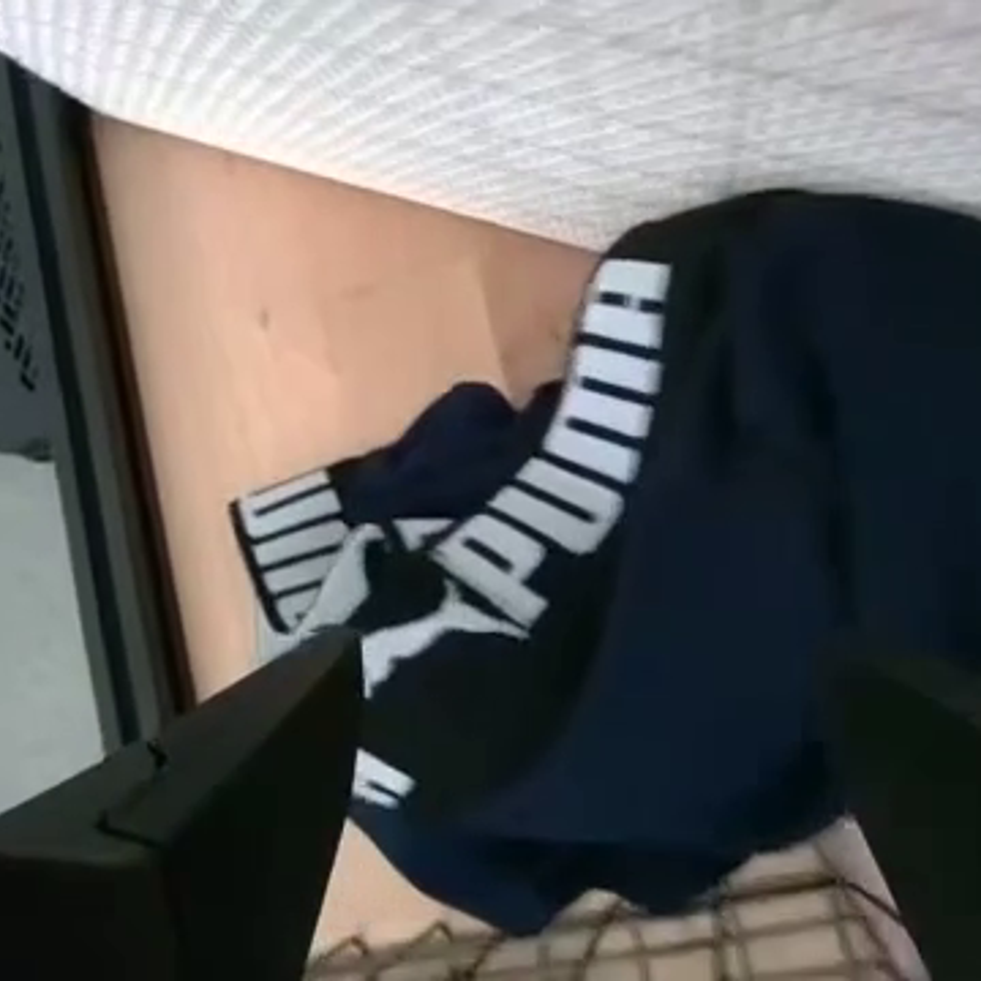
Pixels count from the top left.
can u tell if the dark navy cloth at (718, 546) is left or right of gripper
right
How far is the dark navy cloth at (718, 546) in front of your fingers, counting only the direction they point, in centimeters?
~3.7 cm
